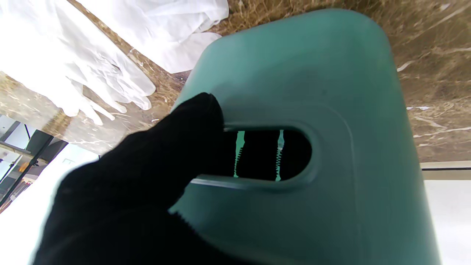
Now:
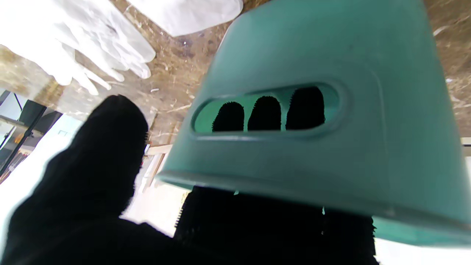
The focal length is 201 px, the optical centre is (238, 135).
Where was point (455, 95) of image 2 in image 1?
[436, 121]
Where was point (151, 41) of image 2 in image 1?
[151, 77]
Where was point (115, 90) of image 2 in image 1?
[119, 120]
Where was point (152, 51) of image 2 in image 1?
[152, 86]
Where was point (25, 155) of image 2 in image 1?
[28, 184]
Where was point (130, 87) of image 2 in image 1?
[132, 117]
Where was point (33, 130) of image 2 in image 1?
[38, 159]
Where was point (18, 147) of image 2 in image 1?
[22, 176]
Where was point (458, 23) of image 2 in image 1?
[421, 58]
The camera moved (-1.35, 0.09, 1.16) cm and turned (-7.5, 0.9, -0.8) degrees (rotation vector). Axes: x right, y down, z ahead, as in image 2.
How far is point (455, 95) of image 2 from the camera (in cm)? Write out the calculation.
Same point in image 1: (436, 121)
Lens distortion: too large to triangulate
Estimated depth ~ 20.9 cm
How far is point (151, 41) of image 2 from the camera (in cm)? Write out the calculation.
Same point in image 1: (151, 77)
Lens distortion: small
Corrected for the turn = (151, 77) rotated by (7.5, -0.9, 0.8) degrees = (144, 45)
Disparity in x = 144 - 151 = -7 px, too small to triangulate
Estimated depth ~ 23.9 cm
